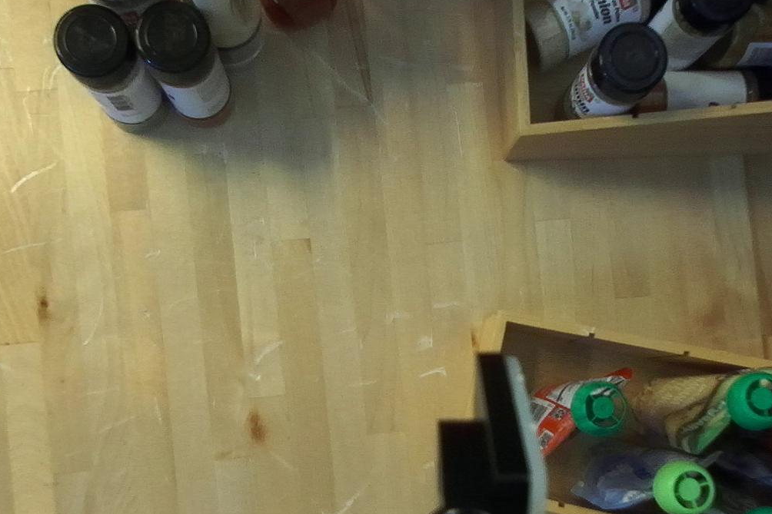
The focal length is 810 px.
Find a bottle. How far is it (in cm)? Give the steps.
Pixel: (91, 44)
Opposite edges: (82, 84), (137, 53)
Apparent span = √((137 − 82)² + (84 − 53)²) = 63 px
Actual span ≈ 3.8 cm
Depth = focal length × actual span / apparent span = 810 × 3.8 / 63 = 48.9 cm
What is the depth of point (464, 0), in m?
0.61
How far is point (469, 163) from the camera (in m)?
0.61
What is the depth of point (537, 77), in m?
0.60
